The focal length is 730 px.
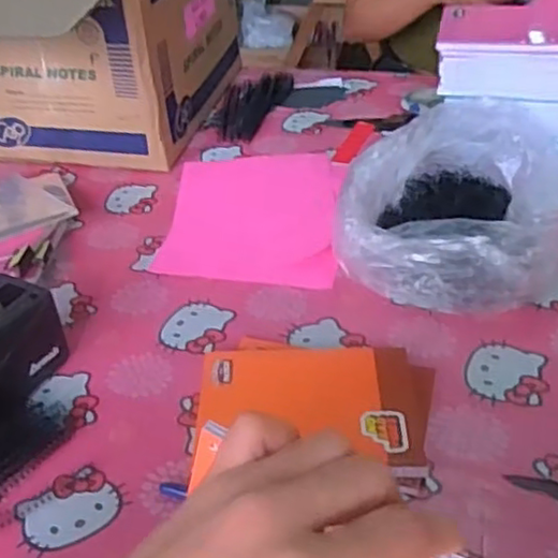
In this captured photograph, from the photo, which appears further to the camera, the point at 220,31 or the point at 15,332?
the point at 220,31

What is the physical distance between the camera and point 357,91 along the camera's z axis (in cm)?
129.3

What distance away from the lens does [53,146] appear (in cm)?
114.4

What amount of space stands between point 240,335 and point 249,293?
2.85 inches

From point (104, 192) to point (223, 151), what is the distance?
0.678 feet

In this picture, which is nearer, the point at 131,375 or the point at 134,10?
the point at 131,375

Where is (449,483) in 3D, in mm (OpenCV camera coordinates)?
(142, 171, 617)

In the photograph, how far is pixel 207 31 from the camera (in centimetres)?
119.8

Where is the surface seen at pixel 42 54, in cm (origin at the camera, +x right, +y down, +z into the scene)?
(-34.1, -32.4, 102.6)

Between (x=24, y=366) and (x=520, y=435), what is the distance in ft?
1.532

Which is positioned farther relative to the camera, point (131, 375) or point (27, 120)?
point (27, 120)

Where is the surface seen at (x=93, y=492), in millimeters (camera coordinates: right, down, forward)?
(-162, 187, 624)

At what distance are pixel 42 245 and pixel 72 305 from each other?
107 millimetres

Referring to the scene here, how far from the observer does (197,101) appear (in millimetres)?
1210

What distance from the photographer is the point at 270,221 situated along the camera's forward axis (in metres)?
0.971

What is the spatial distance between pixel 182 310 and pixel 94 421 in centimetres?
17.9

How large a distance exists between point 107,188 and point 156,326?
0.347m

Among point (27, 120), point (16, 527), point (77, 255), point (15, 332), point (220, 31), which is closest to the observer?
point (16, 527)

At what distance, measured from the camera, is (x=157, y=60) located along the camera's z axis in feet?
3.323

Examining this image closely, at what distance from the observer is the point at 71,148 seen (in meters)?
1.139

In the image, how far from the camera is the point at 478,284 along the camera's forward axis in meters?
0.767

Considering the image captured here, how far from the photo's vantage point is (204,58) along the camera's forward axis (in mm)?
1200

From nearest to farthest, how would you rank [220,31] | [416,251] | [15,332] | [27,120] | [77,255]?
[15,332], [416,251], [77,255], [27,120], [220,31]
